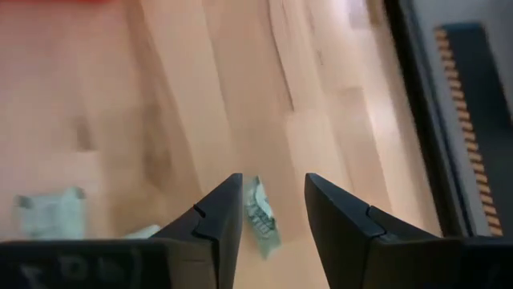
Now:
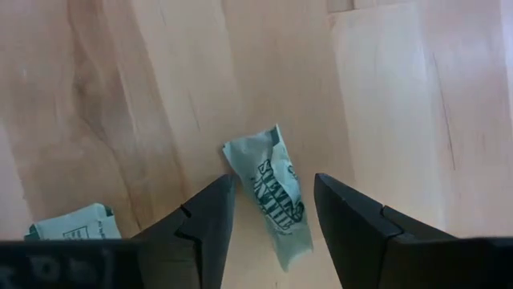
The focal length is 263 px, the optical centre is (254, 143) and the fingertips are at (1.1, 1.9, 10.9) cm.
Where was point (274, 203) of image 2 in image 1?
[258, 219]
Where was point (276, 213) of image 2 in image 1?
[260, 224]
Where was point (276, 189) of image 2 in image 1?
[258, 211]
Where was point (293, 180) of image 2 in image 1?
[268, 205]
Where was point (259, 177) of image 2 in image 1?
[248, 204]
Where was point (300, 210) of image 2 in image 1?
[272, 223]
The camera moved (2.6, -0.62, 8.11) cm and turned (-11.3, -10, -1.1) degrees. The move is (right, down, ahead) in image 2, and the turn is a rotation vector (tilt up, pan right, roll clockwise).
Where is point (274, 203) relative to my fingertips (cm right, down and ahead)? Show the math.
Same point in image 1: (258, 219)
Lens distortion: small
Corrected for the turn = (258, 219) rotated by (11.3, 10, 1.1) degrees = (303, 166)
Parallax in y = 166 - 203 = -37 px
Pixels from centre = 166 - 143 = 23 px
Depth = (focal length * move down - pixels from centre * move ahead) / parallax = (263 * (-0.62) - 23 * 8.11) / (-37) = (-163.06 - 186.53) / (-37) = -349.59 / (-37) = 9.4 cm
Right of the camera = (x - centre x) * depth / focal length = (274 - 254) * 9.4 / 263 = 0.7 cm
Down from the camera = (y - centre y) * depth / focal length = (203 - 143) * 9.4 / 263 = 2.1 cm
From the fingertips = (right, down, depth) - fingertips = (0.7, 2.1, 9.4) - (1.1, 1.9, 10.9) = (-0.4, 0.2, -1.5) cm
If I closed now, would that point be between the fingertips? yes
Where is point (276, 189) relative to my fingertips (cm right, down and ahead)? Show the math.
Same point in image 1: (258, 211)
Lens distortion: small
Corrected for the turn = (258, 211) rotated by (11.3, 10, 1.1) degrees = (303, 159)
Parallax in y = 159 - 189 = -30 px
Pixels from centre = 159 - 143 = 16 px
Depth = (focal length * move down - pixels from centre * move ahead) / parallax = (263 * (-0.62) - 16 * 8.11) / (-30) = (-163.06 - 129.76) / (-30) = -292.82 / (-30) = 9.8 cm
Right of the camera = (x - centre x) * depth / focal length = (276 - 254) * 9.8 / 263 = 0.8 cm
Down from the camera = (y - centre y) * depth / focal length = (189 - 143) * 9.8 / 263 = 1.7 cm
From the fingertips = (right, down, depth) - fingertips = (0.8, 1.7, 9.8) - (1.1, 1.9, 10.9) = (-0.3, -0.2, -1.1) cm
If I closed now, would that point be between the fingertips? yes
